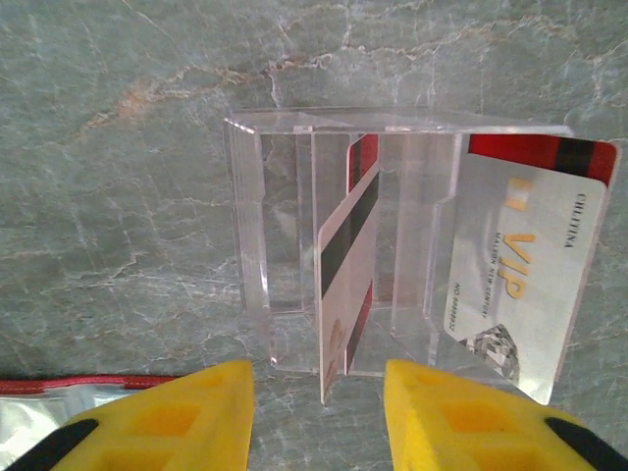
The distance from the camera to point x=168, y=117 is 168 mm.
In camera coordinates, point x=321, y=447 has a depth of 251 mm.
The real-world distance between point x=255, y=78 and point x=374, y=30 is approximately 54 mm.
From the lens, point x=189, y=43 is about 158 mm away.
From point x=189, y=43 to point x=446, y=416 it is 162 mm.
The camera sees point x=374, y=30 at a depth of 161 mm.
